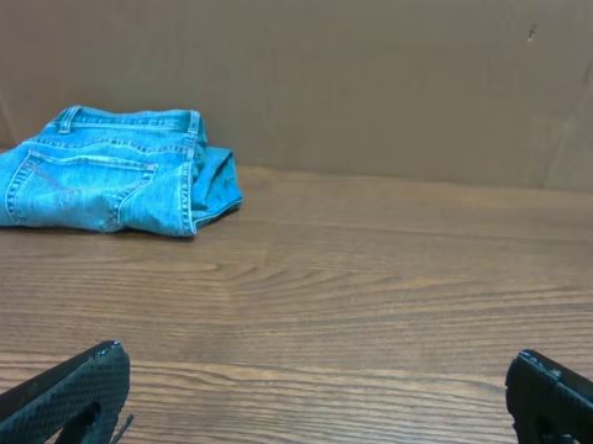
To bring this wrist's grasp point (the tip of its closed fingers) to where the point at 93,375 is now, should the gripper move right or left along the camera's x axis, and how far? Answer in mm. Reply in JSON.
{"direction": "left", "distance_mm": 46}

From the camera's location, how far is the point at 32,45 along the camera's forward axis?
1.807ft

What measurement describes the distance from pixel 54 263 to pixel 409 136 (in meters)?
0.47

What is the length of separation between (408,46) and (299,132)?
188 millimetres

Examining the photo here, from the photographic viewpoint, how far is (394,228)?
0.48 metres

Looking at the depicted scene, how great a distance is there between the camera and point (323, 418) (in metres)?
0.26

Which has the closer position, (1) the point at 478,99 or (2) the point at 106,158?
(2) the point at 106,158

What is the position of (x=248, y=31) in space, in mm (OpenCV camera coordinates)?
(-61, -247, 522)

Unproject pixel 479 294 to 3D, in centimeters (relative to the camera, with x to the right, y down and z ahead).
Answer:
(18.0, 7.1, 38.1)

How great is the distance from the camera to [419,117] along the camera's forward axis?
56.5 centimetres

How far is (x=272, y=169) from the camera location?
2.011 ft

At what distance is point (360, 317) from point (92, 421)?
0.28 m

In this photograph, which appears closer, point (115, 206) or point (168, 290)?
point (168, 290)

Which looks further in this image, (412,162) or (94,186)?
(412,162)

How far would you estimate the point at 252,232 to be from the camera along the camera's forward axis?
45.6cm

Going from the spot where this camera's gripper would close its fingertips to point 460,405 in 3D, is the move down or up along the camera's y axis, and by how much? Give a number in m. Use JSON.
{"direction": "down", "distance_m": 0.096}

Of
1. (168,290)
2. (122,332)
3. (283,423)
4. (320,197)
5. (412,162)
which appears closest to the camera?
(283,423)

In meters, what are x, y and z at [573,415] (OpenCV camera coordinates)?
(0.050, 0.035, 0.069)

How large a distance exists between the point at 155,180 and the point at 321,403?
294mm

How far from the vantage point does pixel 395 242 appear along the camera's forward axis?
45.4 centimetres

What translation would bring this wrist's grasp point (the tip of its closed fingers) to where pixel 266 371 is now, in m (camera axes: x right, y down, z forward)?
(-0.027, 0.075, 0.198)

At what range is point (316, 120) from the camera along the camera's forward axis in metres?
0.58

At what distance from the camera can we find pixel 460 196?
22.38 inches

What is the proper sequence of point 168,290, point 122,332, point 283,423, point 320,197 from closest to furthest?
point 283,423 < point 122,332 < point 168,290 < point 320,197

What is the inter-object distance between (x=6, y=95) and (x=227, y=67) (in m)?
0.32

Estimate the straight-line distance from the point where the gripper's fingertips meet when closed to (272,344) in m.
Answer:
0.23

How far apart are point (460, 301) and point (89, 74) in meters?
0.56
